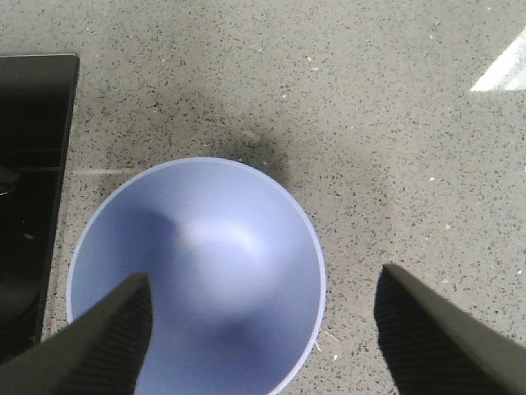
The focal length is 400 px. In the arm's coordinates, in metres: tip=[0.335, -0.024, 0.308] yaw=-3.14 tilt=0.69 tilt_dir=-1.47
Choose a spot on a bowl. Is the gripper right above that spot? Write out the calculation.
Bowl: pixel (225, 244)
Going straight down, the gripper lands at: (287, 312)
Gap right in the image ≈ -0.044 m
Gap up in the image ≈ 0.049 m
Image right, in the arm's axes = (cos(yaw), sin(yaw)) = (cos(-3.14), sin(-3.14)) = (-1.000, -0.002)
Image up, in the arm's axes = (-sin(yaw), cos(yaw)) = (0.002, -1.000)
Move = gap right * image right + gap up * image up = -0.044 * (-1.000, -0.002) + 0.049 * (0.002, -1.000) = (0.044, -0.049) m
New position = tip + move = (0.335, -0.024) + (0.044, -0.049) = (0.379, -0.073) m
Length of the move = sqrt(0.044^2 + (-0.049)^2) = 0.066 m
Lined up (within 0.02 m)? 0.066 >= 0.02, so no
